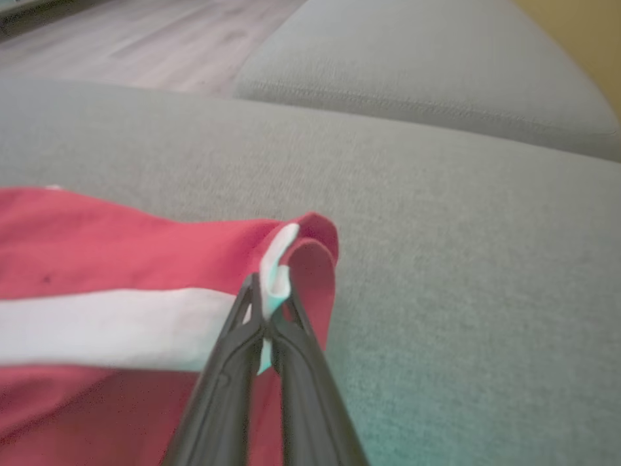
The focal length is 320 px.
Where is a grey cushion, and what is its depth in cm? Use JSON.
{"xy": [444, 61], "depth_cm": 44.4}
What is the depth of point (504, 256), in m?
0.17
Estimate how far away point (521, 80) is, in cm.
41.9
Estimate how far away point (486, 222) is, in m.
0.19
